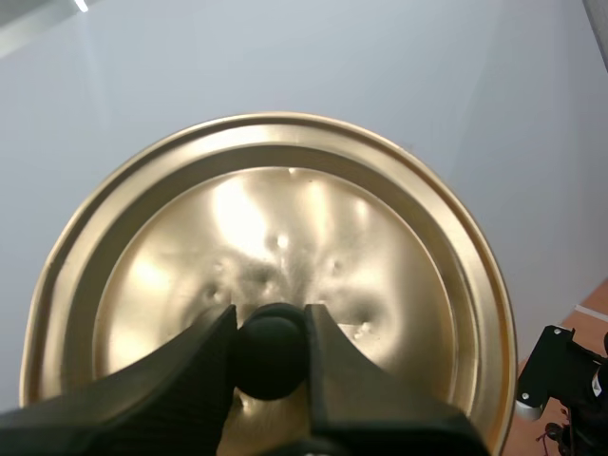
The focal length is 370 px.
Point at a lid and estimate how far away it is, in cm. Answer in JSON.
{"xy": [252, 211], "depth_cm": 14.3}
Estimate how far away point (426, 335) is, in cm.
13.8
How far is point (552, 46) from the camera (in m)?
0.560
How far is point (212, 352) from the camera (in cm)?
9.5
